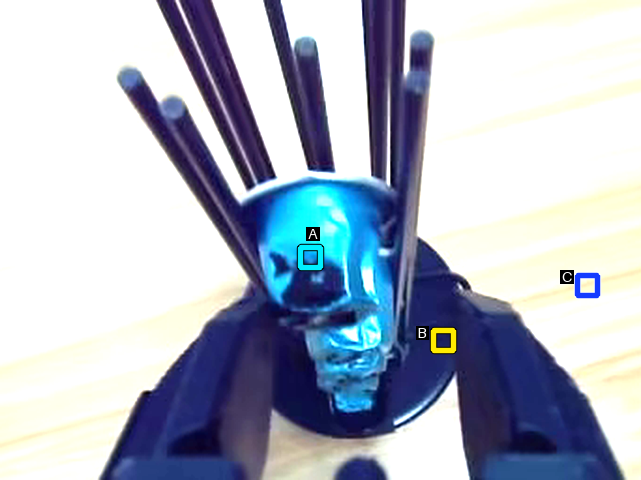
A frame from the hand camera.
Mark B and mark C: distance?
8.1 cm
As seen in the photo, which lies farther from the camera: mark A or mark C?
mark C
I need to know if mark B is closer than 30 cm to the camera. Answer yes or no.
yes
